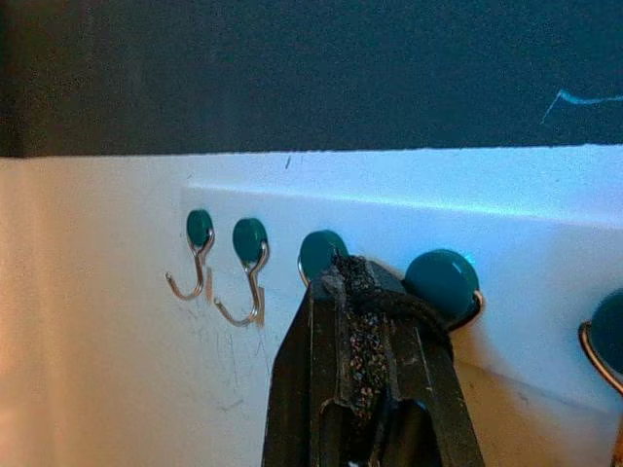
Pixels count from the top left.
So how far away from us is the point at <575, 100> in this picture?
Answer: 89 millimeters.
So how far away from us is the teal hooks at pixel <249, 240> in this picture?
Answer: 168 millimeters.
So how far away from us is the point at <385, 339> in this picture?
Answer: 77 millimeters.
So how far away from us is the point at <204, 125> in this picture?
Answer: 195 millimeters.
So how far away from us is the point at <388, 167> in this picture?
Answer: 120 millimeters.
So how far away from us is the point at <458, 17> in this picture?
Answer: 107 millimeters.
